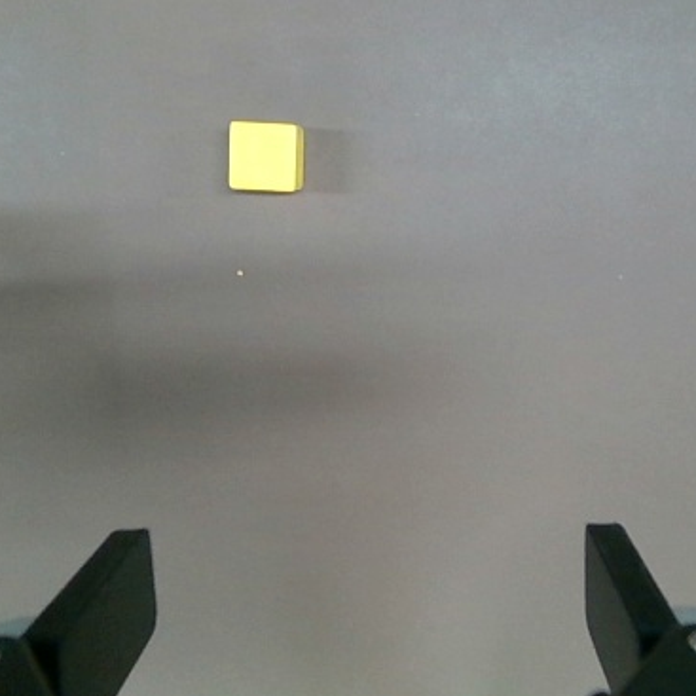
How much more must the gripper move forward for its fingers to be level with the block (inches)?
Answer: 15.5
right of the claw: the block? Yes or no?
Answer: no
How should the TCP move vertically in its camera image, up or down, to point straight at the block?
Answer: up
